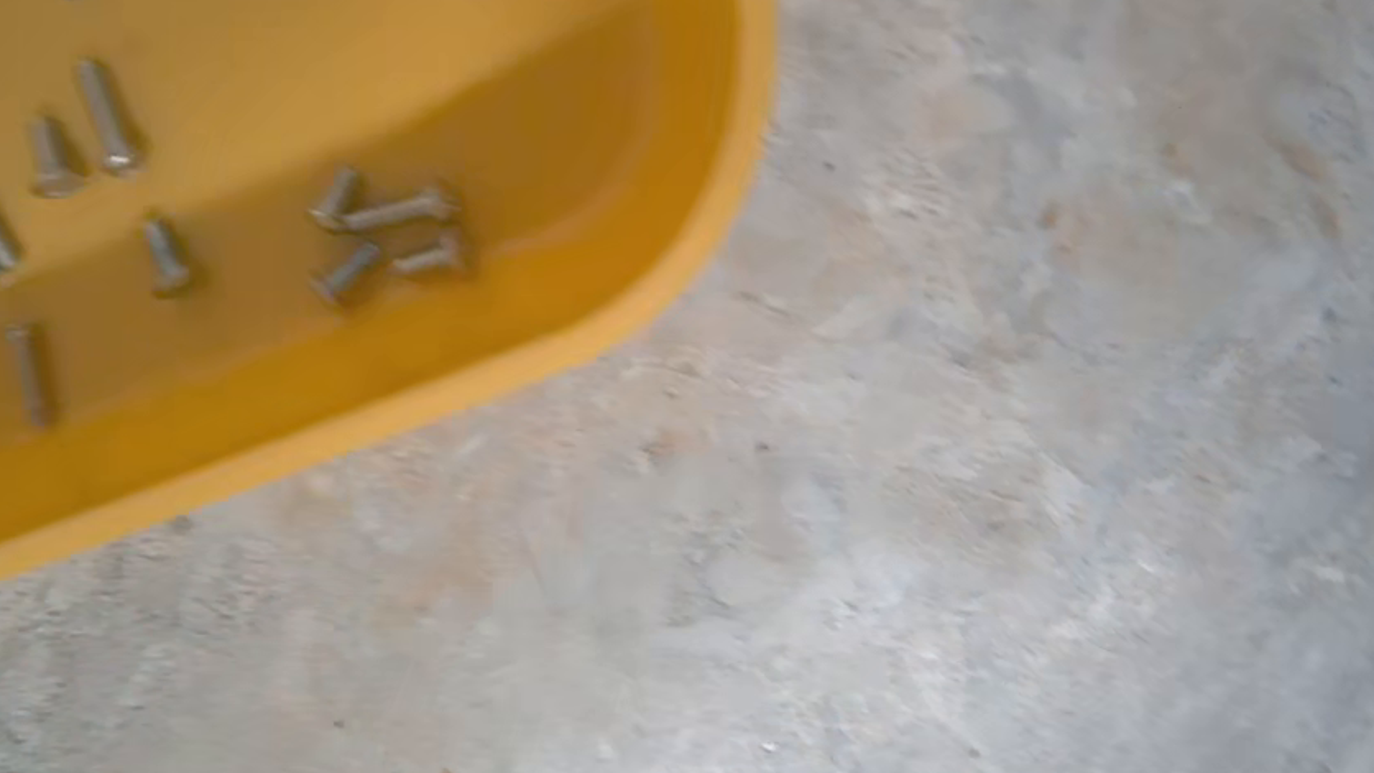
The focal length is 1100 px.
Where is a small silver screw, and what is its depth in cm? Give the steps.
Pixel: (97, 84)
Edges: (82, 61), (127, 174)
Span in pixels = √((127 − 82)² + (174 − 61)²) = 122 px
True span ≈ 2.4 cm
Distance from the camera = focal length × true span / span in pixels = 1100 × 2.4 / 122 = 21.6 cm
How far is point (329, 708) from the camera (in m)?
0.251
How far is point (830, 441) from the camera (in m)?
0.235
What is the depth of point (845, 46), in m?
0.225
